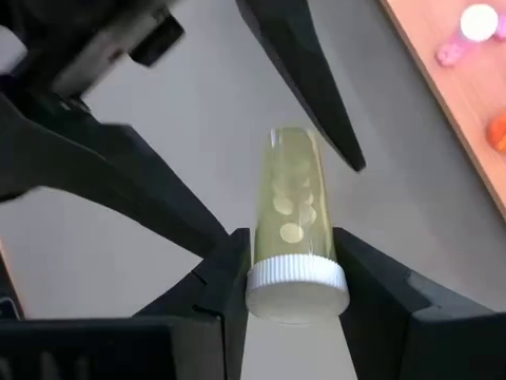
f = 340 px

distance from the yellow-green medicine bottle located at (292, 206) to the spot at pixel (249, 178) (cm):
28.8
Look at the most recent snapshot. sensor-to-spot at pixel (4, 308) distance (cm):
39.9
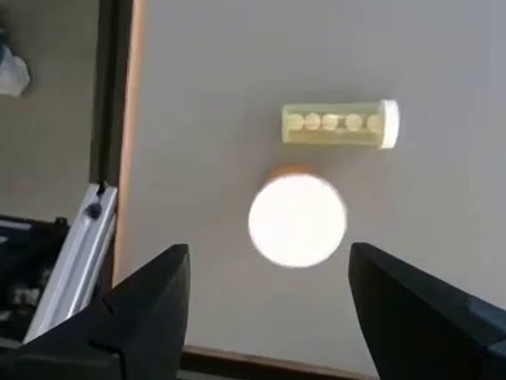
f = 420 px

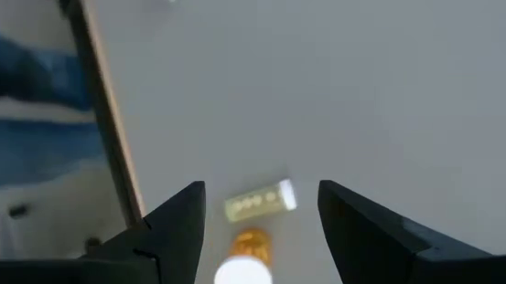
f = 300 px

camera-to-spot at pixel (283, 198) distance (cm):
25.7
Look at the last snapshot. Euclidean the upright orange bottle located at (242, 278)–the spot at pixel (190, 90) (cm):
17.1
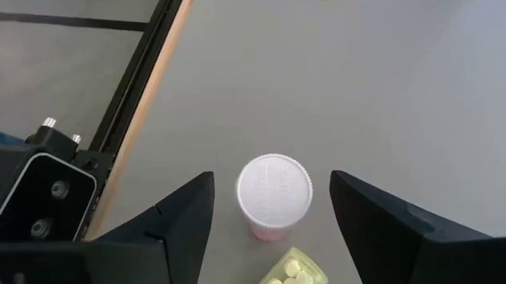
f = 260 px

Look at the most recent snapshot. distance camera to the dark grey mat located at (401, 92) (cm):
17.9
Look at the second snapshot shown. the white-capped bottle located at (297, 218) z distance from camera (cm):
19.6
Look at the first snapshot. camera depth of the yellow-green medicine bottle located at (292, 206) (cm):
9.6
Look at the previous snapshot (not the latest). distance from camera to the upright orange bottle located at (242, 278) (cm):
22.6
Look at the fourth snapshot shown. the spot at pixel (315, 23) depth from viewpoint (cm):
21.2
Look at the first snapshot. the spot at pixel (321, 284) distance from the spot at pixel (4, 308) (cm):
45.7
